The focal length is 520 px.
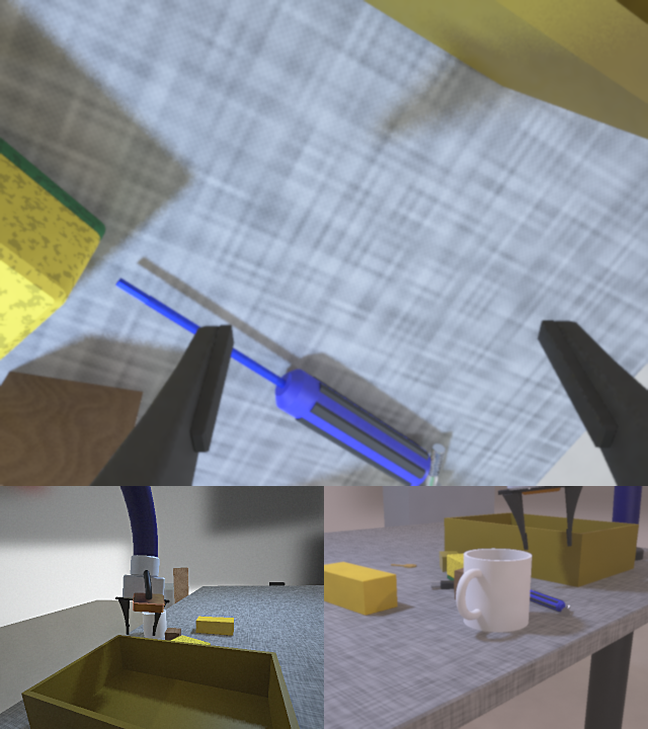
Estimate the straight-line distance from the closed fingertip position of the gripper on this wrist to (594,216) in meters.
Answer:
0.11

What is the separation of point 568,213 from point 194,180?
4.73 inches

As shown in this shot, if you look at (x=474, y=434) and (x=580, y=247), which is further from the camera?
(x=474, y=434)

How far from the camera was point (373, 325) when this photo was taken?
0.594 ft

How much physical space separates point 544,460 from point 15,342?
206 millimetres

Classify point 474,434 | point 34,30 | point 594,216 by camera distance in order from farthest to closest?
point 474,434 → point 594,216 → point 34,30

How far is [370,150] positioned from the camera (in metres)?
0.15

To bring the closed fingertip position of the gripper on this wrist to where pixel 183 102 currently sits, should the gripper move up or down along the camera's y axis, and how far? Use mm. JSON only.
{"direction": "up", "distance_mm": 55}

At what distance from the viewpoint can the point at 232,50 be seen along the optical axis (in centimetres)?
13.7

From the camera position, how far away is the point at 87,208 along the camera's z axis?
0.15 m

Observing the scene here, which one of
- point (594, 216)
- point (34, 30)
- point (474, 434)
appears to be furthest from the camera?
point (474, 434)

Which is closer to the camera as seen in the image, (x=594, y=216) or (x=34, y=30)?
(x=34, y=30)

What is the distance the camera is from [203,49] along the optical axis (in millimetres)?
136

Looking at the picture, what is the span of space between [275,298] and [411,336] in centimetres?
5.1

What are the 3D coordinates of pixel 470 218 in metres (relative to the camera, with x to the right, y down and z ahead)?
(0.047, -0.008, 0.168)

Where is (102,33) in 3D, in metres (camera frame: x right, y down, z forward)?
(-0.055, -0.053, 0.131)

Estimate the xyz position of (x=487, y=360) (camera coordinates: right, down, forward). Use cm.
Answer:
(6.1, 4.3, 19.5)

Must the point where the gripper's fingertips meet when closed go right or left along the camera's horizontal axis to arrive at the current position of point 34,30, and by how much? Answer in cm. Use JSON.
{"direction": "left", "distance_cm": 8.3}

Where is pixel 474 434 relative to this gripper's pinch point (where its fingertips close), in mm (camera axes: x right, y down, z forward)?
(49, 60, 110)

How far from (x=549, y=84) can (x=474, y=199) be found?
69 millimetres

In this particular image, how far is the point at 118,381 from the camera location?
17.7cm

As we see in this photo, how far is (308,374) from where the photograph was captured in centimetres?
18.1

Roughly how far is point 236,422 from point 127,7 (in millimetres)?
139

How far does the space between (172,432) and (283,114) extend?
0.10m

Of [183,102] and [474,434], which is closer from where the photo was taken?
[183,102]

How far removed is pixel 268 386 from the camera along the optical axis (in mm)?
186

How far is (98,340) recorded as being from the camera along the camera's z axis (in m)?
0.17
